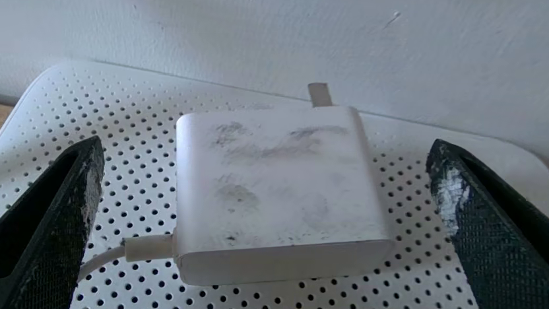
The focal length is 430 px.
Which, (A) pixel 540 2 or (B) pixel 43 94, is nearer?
(A) pixel 540 2

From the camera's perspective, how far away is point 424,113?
0.176 m

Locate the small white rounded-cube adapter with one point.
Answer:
(276,190)

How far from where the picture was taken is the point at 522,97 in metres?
0.153

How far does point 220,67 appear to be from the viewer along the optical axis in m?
0.187

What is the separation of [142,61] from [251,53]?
1.80 inches

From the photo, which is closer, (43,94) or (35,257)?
(35,257)

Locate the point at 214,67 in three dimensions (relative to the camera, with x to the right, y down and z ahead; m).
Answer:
(-0.027, -0.038, 0.186)

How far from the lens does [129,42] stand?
16.6cm

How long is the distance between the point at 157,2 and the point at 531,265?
5.35 inches

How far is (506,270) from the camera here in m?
0.084

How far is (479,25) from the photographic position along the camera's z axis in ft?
0.445

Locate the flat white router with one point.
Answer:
(26,123)

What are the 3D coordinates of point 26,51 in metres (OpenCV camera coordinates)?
(-0.109, -0.045, 0.178)

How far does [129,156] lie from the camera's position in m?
0.176

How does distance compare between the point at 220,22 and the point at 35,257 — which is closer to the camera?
the point at 35,257

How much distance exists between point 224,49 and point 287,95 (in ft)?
0.129

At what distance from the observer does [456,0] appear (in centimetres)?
13.1

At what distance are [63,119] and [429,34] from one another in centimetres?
14.4
